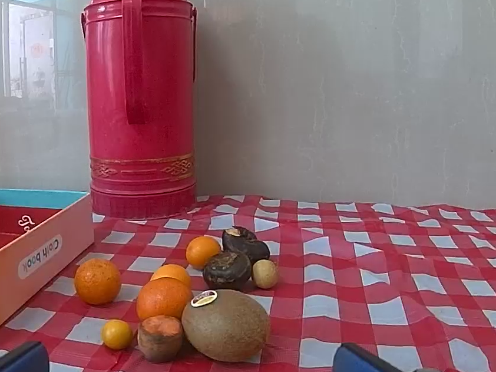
> If they were exactly equal in size, which would fill more of the frame: the kiwi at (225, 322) or the large orange at (202, 247)?
the kiwi
> If a ripple spread out evenly in all directions from the camera, which object would it pass second, the large orange at (202, 247) or the kiwi?
the large orange
